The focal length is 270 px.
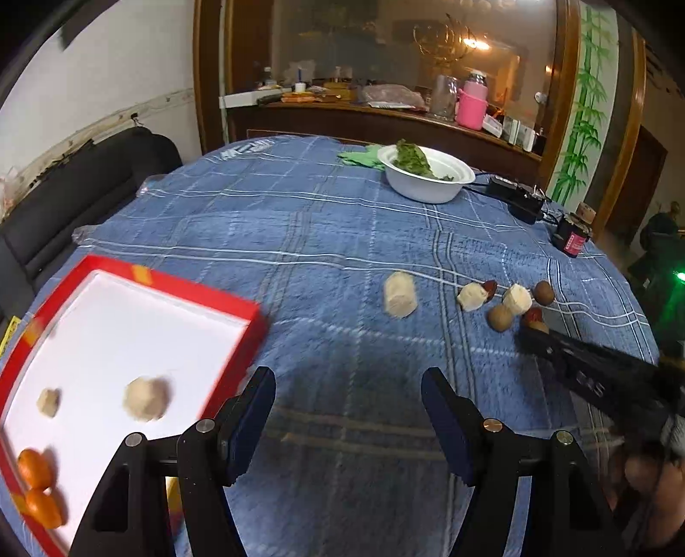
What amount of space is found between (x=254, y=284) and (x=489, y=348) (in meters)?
0.204

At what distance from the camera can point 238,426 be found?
7.0cm

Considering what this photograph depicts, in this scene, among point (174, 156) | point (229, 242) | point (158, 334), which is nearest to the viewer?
point (158, 334)

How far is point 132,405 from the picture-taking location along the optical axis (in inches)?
4.30

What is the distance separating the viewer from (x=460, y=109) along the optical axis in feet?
1.922

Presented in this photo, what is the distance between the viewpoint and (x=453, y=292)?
0.748 ft

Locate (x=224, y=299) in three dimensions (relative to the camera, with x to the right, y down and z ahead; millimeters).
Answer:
(-82, 13, 172)

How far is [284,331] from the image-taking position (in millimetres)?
185

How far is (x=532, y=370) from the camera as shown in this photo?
6.55 inches

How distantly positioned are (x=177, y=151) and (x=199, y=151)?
9.64 inches

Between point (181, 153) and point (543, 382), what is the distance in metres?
1.662

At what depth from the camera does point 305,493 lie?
10.5 centimetres

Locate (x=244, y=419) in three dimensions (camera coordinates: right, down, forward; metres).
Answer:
(-0.033, 0.046, 0.074)

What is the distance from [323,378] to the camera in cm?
16.0

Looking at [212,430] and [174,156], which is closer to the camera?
[212,430]

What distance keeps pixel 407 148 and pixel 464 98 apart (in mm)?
422

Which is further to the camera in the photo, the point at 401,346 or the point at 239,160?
the point at 239,160

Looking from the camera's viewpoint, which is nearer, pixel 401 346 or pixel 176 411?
pixel 176 411

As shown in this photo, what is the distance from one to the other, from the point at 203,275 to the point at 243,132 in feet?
3.315

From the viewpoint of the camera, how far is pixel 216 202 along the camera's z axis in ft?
1.104

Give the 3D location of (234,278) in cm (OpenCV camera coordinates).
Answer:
(-9.8, -0.1, 22.6)

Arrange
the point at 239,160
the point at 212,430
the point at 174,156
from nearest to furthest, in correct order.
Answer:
1. the point at 212,430
2. the point at 239,160
3. the point at 174,156
